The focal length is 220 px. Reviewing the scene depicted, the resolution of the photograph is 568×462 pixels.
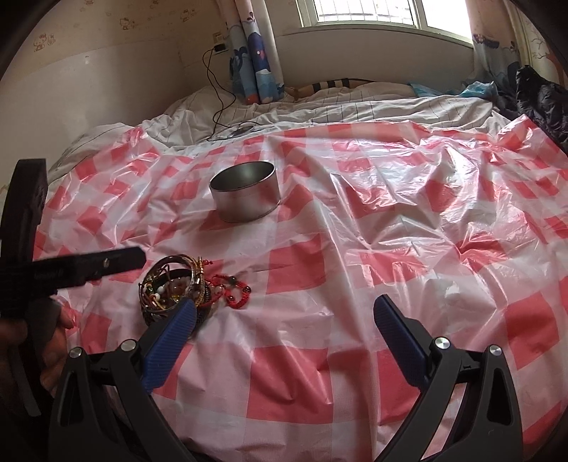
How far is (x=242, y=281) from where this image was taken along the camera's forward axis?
0.676 feet

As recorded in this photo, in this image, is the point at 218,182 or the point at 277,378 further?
the point at 218,182

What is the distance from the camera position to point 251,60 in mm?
732

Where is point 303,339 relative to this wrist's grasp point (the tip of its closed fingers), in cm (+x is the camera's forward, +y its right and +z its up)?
(0.9, 1.2, -3.3)

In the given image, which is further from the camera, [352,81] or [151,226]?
[352,81]

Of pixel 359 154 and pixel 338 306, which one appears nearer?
pixel 338 306

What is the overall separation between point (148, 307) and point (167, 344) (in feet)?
0.387

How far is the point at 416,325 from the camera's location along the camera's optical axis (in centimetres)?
7.6

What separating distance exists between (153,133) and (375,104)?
0.783 m

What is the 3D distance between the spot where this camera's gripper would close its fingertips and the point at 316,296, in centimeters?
4.4

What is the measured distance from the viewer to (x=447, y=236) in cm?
19.6

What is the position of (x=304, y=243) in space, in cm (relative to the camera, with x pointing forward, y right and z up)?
(21.3, 1.9, -0.5)

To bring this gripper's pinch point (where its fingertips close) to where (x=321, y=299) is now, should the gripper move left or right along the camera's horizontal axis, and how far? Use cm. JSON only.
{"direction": "right", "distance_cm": 2.7}

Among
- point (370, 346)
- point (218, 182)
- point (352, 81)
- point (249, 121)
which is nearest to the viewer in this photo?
point (370, 346)

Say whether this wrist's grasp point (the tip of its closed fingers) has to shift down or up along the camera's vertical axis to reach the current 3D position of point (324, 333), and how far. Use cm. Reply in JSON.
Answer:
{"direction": "down", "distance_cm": 2.9}

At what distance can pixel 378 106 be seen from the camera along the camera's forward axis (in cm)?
60.2

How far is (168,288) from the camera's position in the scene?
0.193m

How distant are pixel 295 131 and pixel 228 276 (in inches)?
16.95

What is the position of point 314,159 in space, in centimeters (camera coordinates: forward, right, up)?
(35.0, 4.9, 13.1)

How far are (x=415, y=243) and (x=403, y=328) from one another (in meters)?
0.154

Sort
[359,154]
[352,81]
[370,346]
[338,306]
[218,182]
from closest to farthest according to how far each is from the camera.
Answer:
[370,346] < [338,306] < [218,182] < [359,154] < [352,81]

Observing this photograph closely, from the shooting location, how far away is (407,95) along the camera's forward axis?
0.701 m

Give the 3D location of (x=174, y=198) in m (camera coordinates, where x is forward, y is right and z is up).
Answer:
(0.378, -0.213, 0.075)

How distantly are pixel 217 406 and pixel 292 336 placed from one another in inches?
2.93

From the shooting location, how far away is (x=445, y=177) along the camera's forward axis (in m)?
0.254

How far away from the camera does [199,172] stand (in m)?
0.432

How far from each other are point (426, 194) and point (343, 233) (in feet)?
0.447
